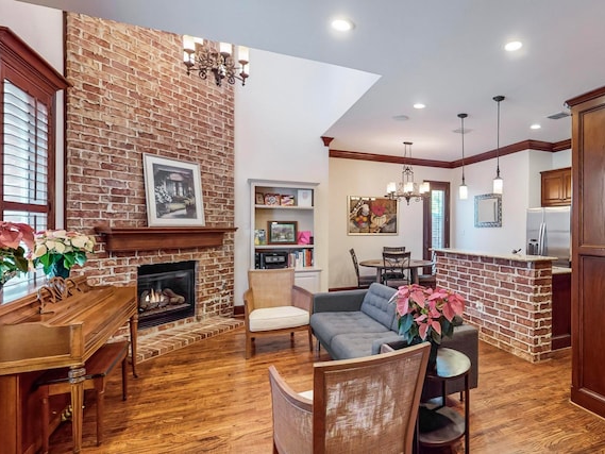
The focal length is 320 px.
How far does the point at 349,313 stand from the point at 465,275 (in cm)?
173

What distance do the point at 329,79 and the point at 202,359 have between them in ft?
13.7

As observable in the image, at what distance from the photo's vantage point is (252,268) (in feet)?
15.3

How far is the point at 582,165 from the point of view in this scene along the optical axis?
2372mm

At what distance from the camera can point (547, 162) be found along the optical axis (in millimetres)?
5676

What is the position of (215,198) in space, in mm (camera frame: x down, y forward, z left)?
(-405, 4494, 1231)

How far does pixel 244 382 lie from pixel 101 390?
116 cm

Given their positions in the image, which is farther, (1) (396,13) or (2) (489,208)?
(2) (489,208)

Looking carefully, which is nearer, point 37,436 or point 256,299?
point 37,436

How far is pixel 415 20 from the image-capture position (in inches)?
87.5

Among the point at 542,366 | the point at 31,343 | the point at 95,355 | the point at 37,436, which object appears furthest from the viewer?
the point at 542,366

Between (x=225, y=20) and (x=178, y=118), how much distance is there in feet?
6.78

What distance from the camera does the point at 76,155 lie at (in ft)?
10.4

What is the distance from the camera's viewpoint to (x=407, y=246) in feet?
22.5

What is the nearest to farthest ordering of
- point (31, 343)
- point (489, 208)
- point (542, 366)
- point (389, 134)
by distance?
1. point (31, 343)
2. point (542, 366)
3. point (389, 134)
4. point (489, 208)

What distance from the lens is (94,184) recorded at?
330 centimetres

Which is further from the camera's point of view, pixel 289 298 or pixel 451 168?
pixel 451 168

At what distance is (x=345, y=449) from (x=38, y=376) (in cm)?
195

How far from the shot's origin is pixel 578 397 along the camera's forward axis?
2408mm

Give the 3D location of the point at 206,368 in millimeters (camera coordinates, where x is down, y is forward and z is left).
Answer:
(1372, 3089, 928)

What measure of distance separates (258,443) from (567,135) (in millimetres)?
6180

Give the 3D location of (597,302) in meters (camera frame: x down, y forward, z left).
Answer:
(0.54, 2.29, -2.12)

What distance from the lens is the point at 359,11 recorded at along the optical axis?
2125 millimetres
